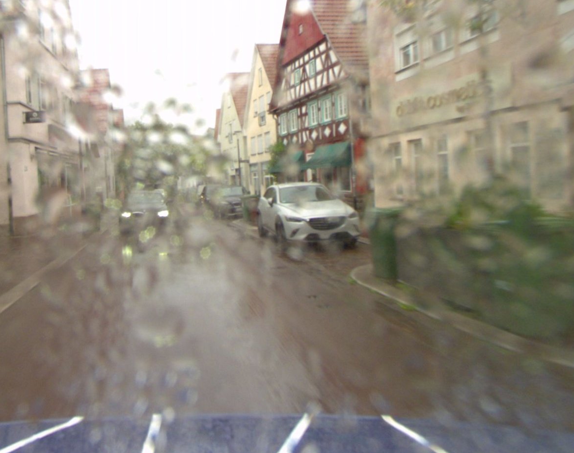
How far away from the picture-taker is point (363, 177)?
21.4 meters

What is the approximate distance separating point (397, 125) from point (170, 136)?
54.5 metres

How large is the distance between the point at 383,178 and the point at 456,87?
15.2ft

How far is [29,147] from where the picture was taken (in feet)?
45.4

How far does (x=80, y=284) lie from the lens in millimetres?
7273

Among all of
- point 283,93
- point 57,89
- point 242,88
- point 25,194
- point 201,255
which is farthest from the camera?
point 242,88

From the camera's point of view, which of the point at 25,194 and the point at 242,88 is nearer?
the point at 25,194

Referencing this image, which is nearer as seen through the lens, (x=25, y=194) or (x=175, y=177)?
(x=25, y=194)

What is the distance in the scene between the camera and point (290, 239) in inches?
409

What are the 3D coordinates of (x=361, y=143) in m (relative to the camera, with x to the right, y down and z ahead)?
(2.95, -3.70, 21.23)

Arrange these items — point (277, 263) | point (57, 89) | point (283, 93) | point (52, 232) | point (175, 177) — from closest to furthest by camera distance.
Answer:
1. point (277, 263)
2. point (52, 232)
3. point (57, 89)
4. point (283, 93)
5. point (175, 177)

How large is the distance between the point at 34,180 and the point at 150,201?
5.04 metres

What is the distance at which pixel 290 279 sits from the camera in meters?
8.28

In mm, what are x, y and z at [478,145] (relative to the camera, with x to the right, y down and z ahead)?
(4505, -2089, 12972)

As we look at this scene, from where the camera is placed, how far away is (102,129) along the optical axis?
97.3 ft

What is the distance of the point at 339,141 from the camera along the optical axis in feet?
74.1

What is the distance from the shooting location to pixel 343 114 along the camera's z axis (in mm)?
21974

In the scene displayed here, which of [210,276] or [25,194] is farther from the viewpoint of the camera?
[25,194]

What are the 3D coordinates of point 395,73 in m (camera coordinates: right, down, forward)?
(3.25, -4.96, 15.71)

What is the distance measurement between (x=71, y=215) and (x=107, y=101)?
1509 cm

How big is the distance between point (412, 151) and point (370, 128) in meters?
6.10

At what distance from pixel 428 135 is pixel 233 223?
8231 millimetres

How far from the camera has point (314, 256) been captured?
10.7m
